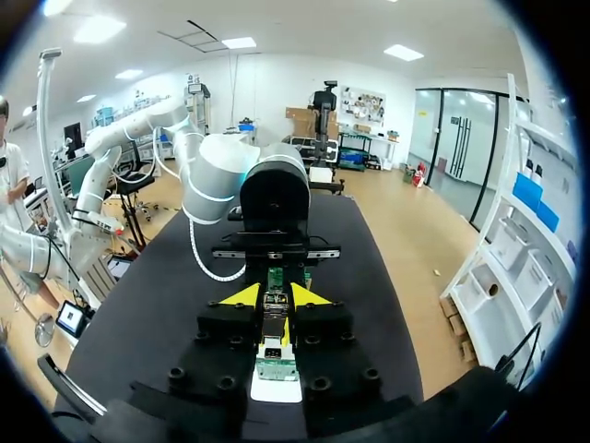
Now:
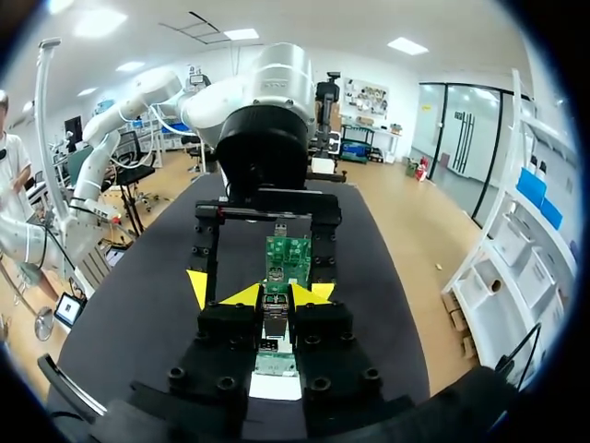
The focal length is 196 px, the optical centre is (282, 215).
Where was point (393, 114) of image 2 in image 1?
[389, 121]
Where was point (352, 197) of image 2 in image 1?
[349, 208]
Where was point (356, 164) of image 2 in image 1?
[353, 172]
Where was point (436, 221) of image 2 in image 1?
[434, 226]
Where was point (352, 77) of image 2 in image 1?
[349, 84]
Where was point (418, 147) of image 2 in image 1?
[415, 153]
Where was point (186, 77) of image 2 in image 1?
[185, 85]
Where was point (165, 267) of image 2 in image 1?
[170, 278]
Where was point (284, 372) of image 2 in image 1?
[286, 376]
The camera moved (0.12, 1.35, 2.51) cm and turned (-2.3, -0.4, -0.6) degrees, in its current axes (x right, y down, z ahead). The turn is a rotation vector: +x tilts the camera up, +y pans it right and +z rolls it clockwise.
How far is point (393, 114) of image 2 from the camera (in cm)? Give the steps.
Match in image 1: (389, 121)
Lens distortion: too large to triangulate
Estimated depth: about 352.5 cm
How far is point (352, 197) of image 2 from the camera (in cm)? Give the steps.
Match in image 1: (349, 208)
Lens distortion: small
Corrected for the turn = (349, 208) rotated by (2.3, 0.4, 0.6) degrees = (351, 201)
Disparity in y = 201 - 197 = 4 px, too small to triangulate
Estimated depth: about 69.3 cm
